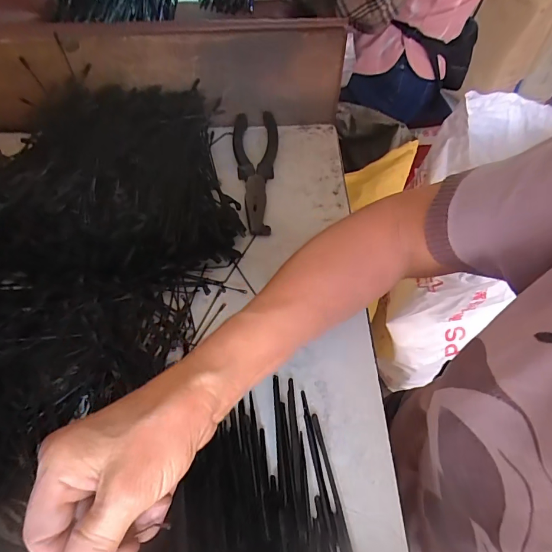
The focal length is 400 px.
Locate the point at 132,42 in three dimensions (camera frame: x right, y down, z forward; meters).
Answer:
(-0.155, -0.252, 0.430)

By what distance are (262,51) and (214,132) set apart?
0.367ft

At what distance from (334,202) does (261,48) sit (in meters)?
0.193

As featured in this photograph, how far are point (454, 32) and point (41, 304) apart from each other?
0.862m

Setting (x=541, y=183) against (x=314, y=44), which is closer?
(x=541, y=183)

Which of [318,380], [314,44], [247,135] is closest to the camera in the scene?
[318,380]

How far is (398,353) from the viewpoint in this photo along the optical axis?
0.885 meters

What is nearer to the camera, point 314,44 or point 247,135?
point 314,44

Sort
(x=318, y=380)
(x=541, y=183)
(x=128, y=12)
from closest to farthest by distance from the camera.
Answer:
(x=541, y=183), (x=318, y=380), (x=128, y=12)

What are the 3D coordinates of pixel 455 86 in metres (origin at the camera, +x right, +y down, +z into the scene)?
(0.430, -0.453, 0.951)

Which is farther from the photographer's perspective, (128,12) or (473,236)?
(128,12)

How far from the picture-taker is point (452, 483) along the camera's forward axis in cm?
22.8

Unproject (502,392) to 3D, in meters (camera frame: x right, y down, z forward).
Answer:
(0.116, 0.059, 0.204)

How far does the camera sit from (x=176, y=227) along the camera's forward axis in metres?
0.365

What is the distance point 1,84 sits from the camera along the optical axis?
46.5 centimetres

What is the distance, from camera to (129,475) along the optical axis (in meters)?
0.180

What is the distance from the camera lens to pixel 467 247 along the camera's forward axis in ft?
0.841

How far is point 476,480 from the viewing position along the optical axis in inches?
8.27

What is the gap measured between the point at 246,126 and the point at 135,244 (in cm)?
23.9

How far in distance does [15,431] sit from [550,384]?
327 mm

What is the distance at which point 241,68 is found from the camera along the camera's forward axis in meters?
0.464

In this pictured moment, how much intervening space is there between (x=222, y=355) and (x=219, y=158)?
1.010ft

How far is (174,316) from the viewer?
0.344 metres
